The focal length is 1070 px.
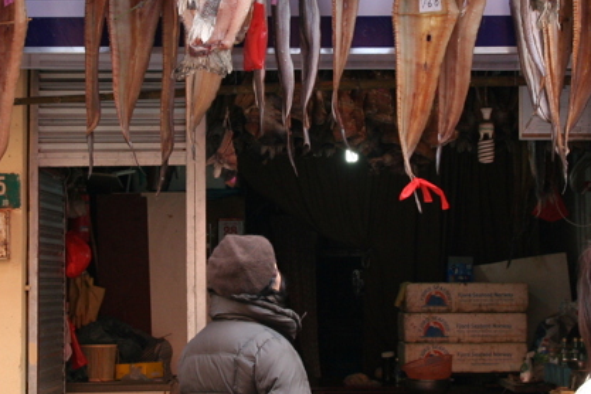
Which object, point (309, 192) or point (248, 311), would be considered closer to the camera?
point (248, 311)

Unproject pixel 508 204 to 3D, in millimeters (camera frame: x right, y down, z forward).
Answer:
(2017, 70, 10182)

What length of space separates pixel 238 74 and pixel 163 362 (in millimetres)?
2566

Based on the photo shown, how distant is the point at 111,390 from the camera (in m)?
7.69

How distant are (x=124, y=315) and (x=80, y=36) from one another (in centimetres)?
363

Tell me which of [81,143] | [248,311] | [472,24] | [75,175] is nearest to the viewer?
[248,311]

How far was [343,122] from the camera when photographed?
715 centimetres

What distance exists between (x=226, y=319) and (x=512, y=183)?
6.30 metres

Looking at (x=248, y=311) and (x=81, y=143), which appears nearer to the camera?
(x=248, y=311)

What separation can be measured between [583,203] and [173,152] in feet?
11.0

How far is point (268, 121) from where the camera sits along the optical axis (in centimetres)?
683

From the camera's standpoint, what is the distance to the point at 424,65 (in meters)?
5.37

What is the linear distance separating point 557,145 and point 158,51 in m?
2.21

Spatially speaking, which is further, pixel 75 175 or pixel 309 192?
pixel 309 192

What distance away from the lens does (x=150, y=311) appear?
28.6 feet

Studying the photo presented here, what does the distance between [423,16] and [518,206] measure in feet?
16.5

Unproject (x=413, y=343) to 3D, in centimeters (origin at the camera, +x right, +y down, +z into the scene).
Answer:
(95, 118, 871)

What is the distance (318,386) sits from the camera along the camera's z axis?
9.91 m

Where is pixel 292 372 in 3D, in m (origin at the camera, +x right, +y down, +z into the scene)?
(-0.01, 0.66, 4.10)

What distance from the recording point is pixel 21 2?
520 cm

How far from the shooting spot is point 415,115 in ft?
17.8

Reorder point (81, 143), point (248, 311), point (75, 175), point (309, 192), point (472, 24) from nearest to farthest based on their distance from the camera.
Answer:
point (248, 311) → point (472, 24) → point (81, 143) → point (75, 175) → point (309, 192)

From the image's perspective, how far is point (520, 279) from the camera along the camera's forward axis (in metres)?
9.73
